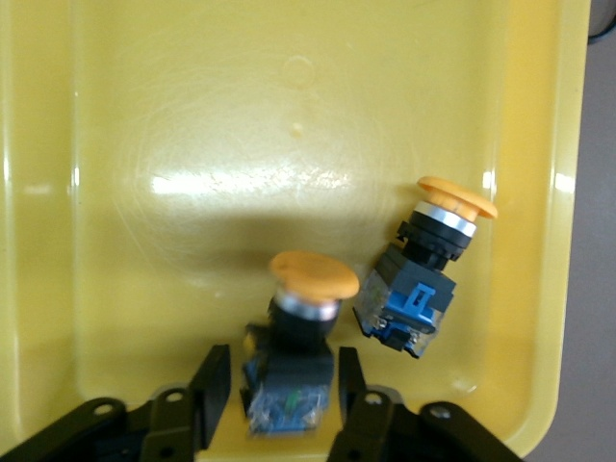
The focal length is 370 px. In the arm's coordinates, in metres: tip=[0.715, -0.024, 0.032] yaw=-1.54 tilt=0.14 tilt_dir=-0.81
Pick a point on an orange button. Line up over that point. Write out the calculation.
Orange button: at (294, 338)
Where the gripper would land: (285, 368)
Gap right in the image ≈ 0.002 m
Gap up in the image ≈ 0.016 m
Image right, in the arm's axes = (cos(yaw), sin(yaw)) = (cos(-1.54), sin(-1.54)) = (0.031, -1.000)
Image up, in the arm's axes = (-sin(yaw), cos(yaw)) = (1.000, 0.031)
Move = gap right × image right + gap up × image up = 0.002 × (0.031, -1.000) + 0.016 × (1.000, 0.031) = (0.016, -0.002) m
Goal = tip + move = (0.715, -0.024) + (0.016, -0.002) = (0.731, -0.026) m
Length of the move = √(0.016² + (-0.002)²) = 0.016 m
Lined up before the move (within 0.02 m)? 0.016 < 0.02, so yes
